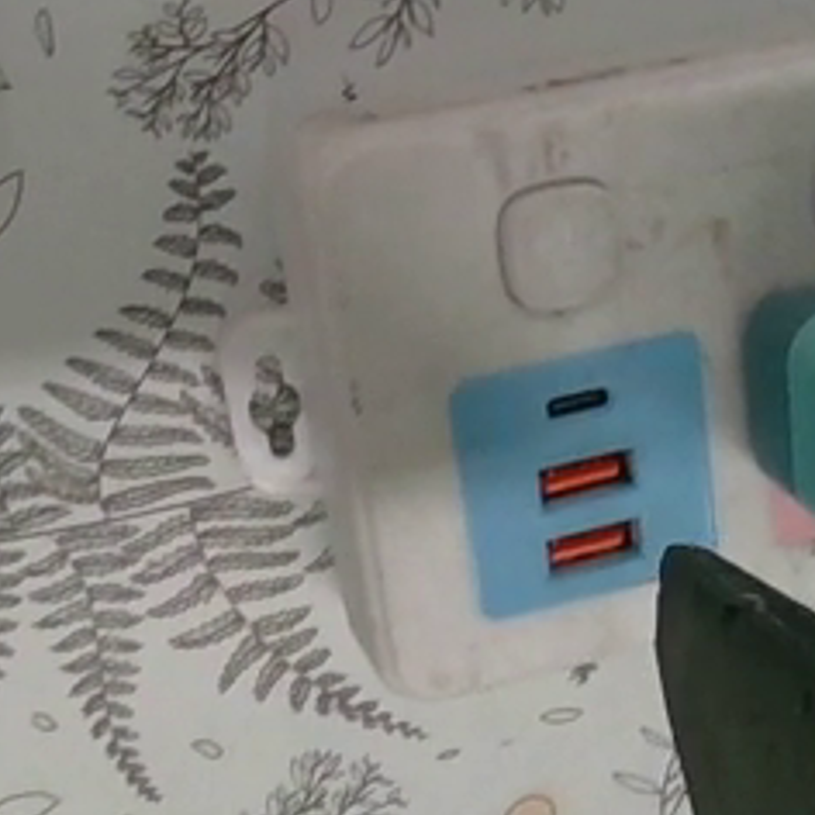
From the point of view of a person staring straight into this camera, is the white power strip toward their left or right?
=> Left
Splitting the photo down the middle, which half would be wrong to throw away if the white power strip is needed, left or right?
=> Right
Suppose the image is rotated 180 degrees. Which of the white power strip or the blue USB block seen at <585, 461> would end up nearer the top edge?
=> The blue USB block
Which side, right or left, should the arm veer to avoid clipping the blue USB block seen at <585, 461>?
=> Left
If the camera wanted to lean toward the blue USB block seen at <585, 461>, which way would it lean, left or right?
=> Right
